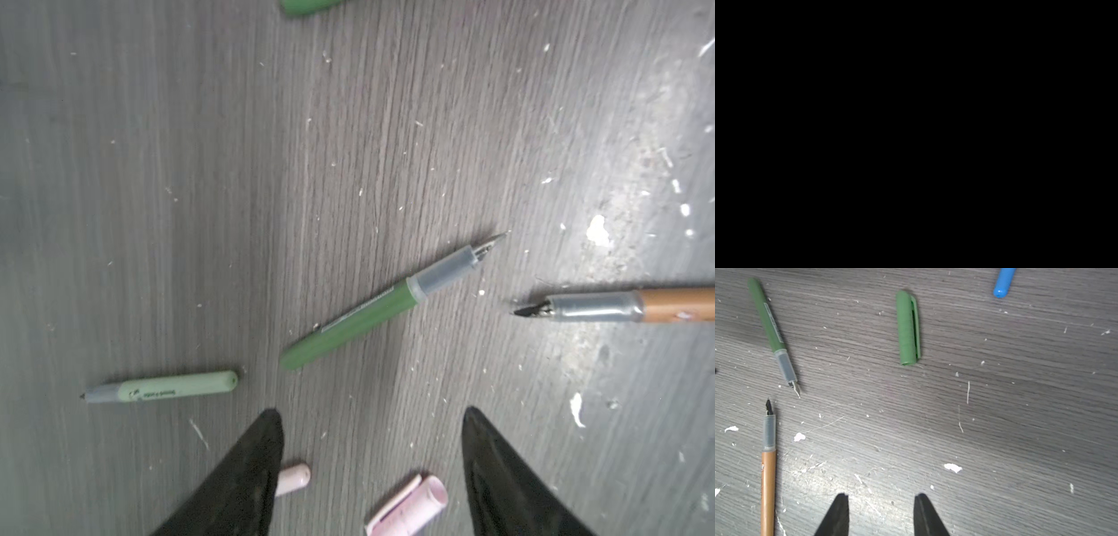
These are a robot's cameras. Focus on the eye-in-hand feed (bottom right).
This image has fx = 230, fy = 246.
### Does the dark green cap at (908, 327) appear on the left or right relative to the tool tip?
right

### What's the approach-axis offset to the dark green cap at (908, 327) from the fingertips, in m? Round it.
0.12

